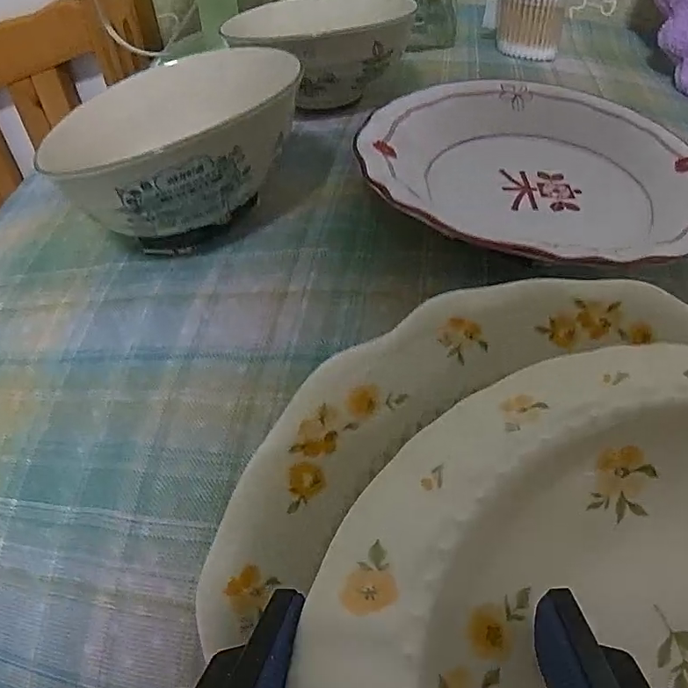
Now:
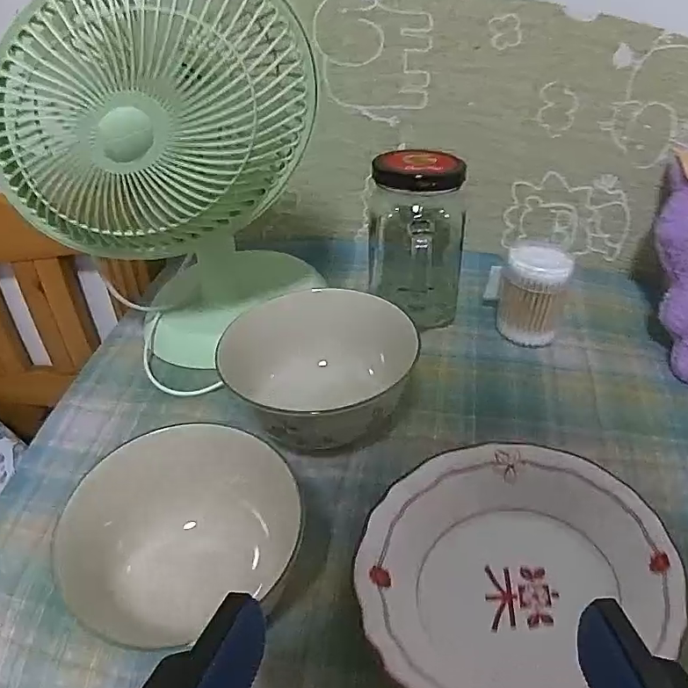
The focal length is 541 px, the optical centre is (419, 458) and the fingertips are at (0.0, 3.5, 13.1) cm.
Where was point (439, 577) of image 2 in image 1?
[450, 174]
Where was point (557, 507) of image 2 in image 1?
[572, 134]
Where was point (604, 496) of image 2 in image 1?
[618, 120]
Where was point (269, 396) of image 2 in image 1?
[271, 34]
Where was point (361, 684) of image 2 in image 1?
[364, 259]
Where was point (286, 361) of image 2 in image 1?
[287, 23]
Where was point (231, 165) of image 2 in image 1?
out of view
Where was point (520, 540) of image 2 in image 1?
[535, 155]
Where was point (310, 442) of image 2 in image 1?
[312, 84]
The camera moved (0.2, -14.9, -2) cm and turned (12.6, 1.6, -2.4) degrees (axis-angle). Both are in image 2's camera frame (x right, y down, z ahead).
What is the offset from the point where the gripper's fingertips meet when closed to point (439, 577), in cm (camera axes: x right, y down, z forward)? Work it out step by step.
Same point in image 1: (450, 174)
Lens distortion: too large to triangulate
Depth by eye ≈ 28.8 cm
Right of the camera = (x - centre x) · depth / focal length = (439 - 419) · 28.8 / 541 = 1.1 cm
Down from the camera = (y - centre y) · depth / focal length = (577 - 458) · 28.8 / 541 = 6.3 cm
Offset = (right, down, depth) - fingertips = (1.1, 6.3, 28.8) - (0.0, 3.5, 13.1) = (1.1, 2.8, 15.7) cm
Between the fingers? no
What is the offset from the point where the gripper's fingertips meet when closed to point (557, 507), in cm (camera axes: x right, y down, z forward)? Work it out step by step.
Same point in image 1: (572, 134)
Lens distortion: too large to triangulate
Depth by eye ≈ 31.4 cm
Right of the camera ≈ 8.2 cm
Down from the camera ≈ 2.9 cm
Offset = (right, down, depth) - fingertips = (8.2, 2.9, 31.4) - (0.0, 3.5, 13.1) = (8.2, -0.6, 18.3) cm
Between the fingers? no
